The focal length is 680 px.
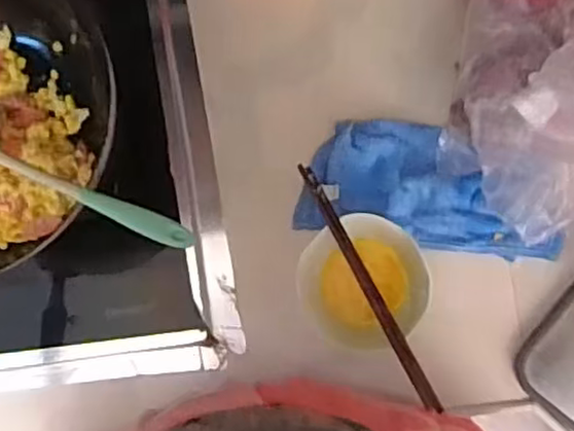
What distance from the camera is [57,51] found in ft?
2.16

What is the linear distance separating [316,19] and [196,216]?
0.24 metres

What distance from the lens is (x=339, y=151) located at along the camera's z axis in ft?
2.19

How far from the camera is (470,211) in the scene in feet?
2.14

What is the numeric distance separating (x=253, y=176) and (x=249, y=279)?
0.11 metres

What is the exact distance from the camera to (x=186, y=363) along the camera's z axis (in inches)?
27.27

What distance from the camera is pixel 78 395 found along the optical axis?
0.72m

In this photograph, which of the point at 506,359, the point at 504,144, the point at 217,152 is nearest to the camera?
the point at 504,144

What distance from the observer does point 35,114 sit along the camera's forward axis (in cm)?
65.1

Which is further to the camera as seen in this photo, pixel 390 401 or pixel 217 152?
pixel 217 152

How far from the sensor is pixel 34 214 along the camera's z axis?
62.3cm

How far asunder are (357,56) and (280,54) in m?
0.08

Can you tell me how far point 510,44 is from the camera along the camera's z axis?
559 millimetres

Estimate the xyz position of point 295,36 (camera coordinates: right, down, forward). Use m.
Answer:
(0.009, -0.186, 0.714)

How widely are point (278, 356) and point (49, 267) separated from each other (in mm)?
346

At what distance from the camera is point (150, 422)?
0.53 metres

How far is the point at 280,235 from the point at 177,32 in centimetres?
24.1

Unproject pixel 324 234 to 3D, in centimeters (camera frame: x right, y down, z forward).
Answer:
(3.4, 1.7, 62.8)

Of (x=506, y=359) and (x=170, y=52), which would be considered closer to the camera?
(x=506, y=359)

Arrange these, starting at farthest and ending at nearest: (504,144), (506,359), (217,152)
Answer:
(217,152) → (506,359) → (504,144)

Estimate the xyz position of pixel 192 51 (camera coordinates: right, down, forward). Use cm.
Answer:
(-10.0, -17.3, 72.6)

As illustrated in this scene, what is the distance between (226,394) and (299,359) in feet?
0.50

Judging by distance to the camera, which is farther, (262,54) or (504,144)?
(262,54)
